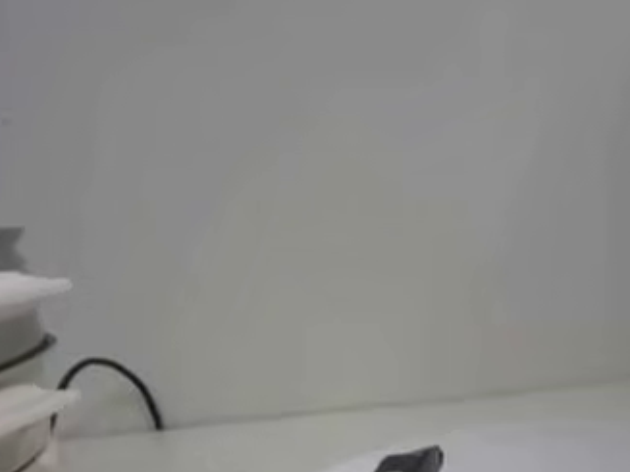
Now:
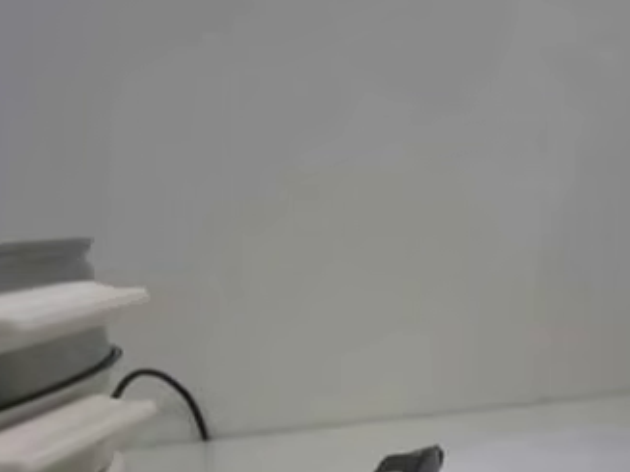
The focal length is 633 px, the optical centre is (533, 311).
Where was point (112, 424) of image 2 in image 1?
[34, 414]
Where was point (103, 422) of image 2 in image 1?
[24, 412]
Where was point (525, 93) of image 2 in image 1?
[477, 87]
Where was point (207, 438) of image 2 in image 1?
[160, 427]
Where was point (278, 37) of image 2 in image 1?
[228, 26]
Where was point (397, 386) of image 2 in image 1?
[350, 376]
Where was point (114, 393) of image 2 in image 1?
[59, 383]
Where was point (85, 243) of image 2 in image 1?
[16, 233]
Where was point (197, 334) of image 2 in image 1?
[149, 323]
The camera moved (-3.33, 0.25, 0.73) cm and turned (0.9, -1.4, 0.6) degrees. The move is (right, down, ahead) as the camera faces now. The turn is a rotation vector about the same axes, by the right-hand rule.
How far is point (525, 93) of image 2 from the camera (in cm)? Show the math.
Same point in image 1: (477, 87)
Lens distortion: small
Without the rotation = (477, 87) rotated by (-0.9, 1.4, -0.6) degrees = (491, 99)
Parallax in x = 491 - 525 = -34 px
Pixels from centre = 491 - 533 = -42 px
Depth = (focal length * move right - pixels from centre * move ahead) / parallax = (633 * (-3.33) - (-42) * 0.73) / (-34) = (-2107.89 - (-30.66)) / (-34) = -2077.23 / (-34) = 61.1 cm
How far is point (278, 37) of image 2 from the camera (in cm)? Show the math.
Same point in image 1: (228, 26)
Lens distortion: small
Without the rotation = (228, 26) rotated by (-0.9, 1.4, -0.6) degrees = (246, 44)
Parallax in x = 246 - 278 = -32 px
Pixels from centre = 246 - 533 = -287 px
Depth = (focal length * move right - pixels from centre * move ahead) / parallax = (633 * (-3.33) - (-287) * 0.73) / (-32) = (-2107.89 - (-209.51)) / (-32) = -1898.38 / (-32) = 59.3 cm
